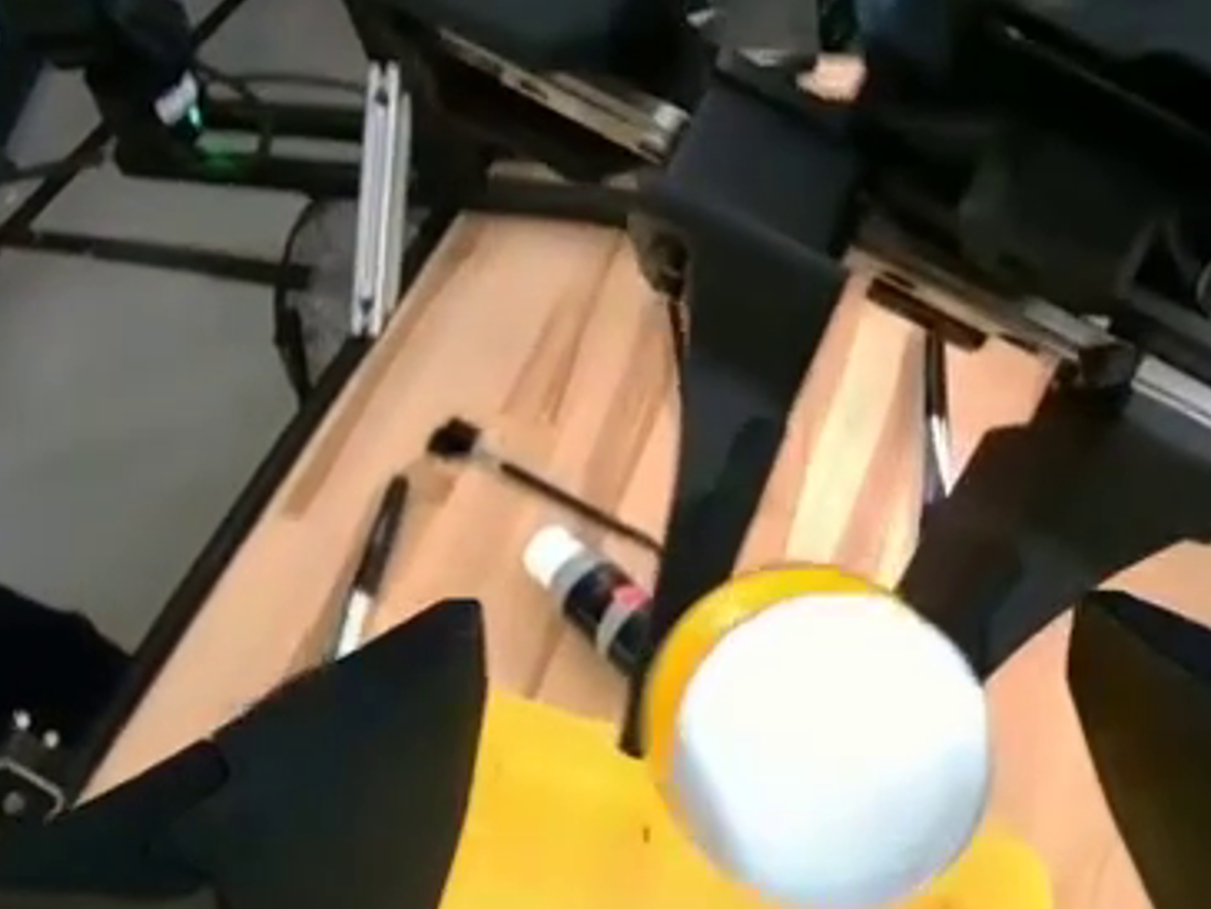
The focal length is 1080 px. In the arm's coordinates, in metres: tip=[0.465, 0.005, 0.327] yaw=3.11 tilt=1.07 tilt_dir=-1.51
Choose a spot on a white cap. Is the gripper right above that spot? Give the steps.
White cap: at (834, 754)
Spot straight below the gripper: below the picture
Gap right in the picture ≈ 0.003 m
Gap up in the picture ≈ -0.017 m, after correcting for the viewing angle (in raw pixels, the point is above the landing spot)
Picture right, in the arm's axes = (cos(yaw), sin(yaw)) = (cos(3.11), sin(3.11)) = (-1.000, 0.032)
Picture up, in the arm's axes = (-sin(yaw), cos(yaw)) = (-0.032, -1.000)
Move = gap right × picture right + gap up × picture up = 0.003 × (-1.000, 0.032) + (-0.017) × (-0.032, -1.000) = (-0.002, 0.017) m
New position = tip + move = (0.465, 0.005) + (-0.002, 0.017) = (0.463, 0.022) m
Length of the move = √((-0.002)² + 0.017²) = 0.017 m
Lined up (within 0.02 m)? 0.017 < 0.02, so yes
